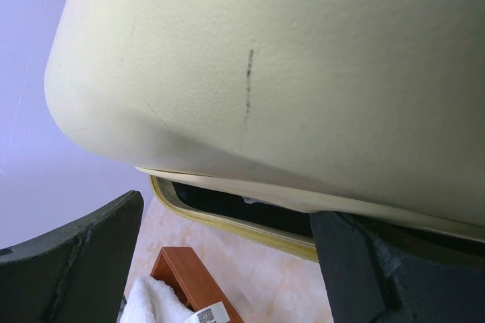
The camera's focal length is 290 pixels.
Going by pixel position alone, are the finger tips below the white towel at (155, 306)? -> No.
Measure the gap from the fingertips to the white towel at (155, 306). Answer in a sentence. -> From the fingertips, the distance to the white towel at (155, 306) comes to 263 mm.
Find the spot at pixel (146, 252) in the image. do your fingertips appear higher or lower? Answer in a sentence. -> In the image, the fingertips appear higher than the spot at pixel (146, 252).
